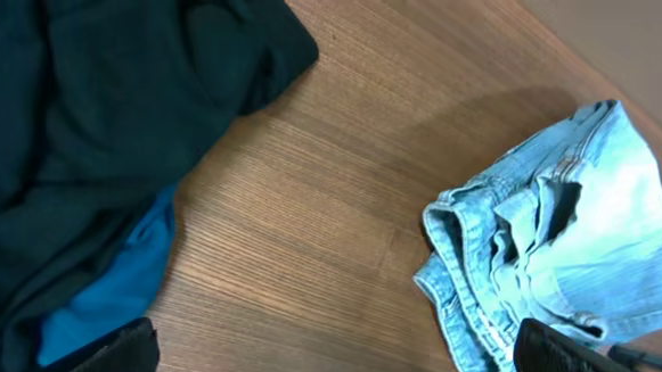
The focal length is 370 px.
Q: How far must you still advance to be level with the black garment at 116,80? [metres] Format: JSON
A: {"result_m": 0.122}
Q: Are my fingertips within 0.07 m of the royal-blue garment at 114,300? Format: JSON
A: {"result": false}
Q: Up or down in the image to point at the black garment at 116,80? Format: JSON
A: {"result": "up"}
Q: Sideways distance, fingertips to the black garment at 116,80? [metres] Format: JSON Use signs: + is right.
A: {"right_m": -0.111}
